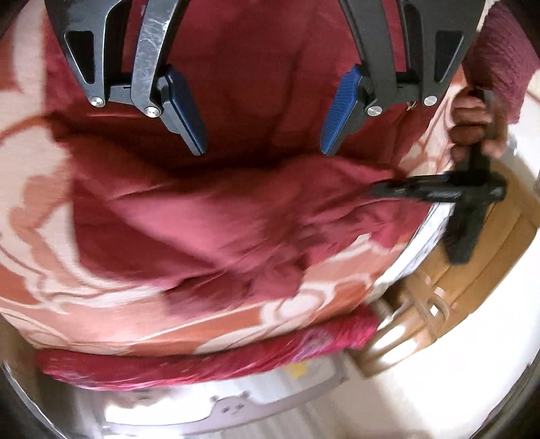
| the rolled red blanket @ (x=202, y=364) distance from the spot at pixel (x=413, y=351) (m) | 1.328 |
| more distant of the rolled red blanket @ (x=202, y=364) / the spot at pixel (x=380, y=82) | rolled red blanket @ (x=202, y=364) |
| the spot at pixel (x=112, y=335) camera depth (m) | 0.363 |
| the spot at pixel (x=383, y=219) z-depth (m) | 0.311 |
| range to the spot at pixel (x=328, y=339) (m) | 0.858 |
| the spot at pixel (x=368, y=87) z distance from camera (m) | 0.064 |
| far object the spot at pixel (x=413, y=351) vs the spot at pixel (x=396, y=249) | spot at pixel (x=413, y=351) |
